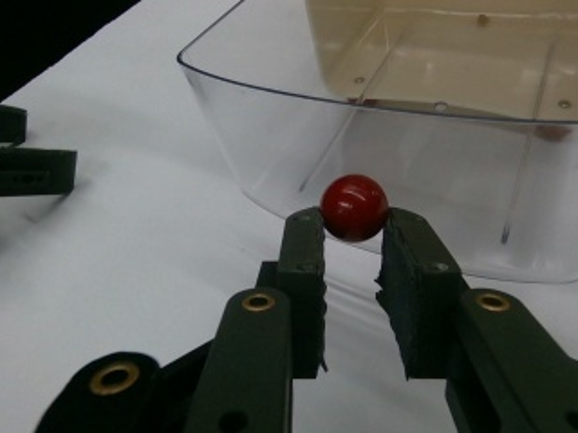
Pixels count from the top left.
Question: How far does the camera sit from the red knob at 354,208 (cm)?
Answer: 9.1 cm

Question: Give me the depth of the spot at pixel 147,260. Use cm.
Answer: 18.7 cm

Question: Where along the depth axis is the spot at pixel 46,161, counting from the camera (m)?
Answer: 0.211 m

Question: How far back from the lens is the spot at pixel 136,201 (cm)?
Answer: 21.3 cm

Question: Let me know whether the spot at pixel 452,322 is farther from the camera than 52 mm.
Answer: yes

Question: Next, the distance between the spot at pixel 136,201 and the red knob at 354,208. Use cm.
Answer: 15.5 cm

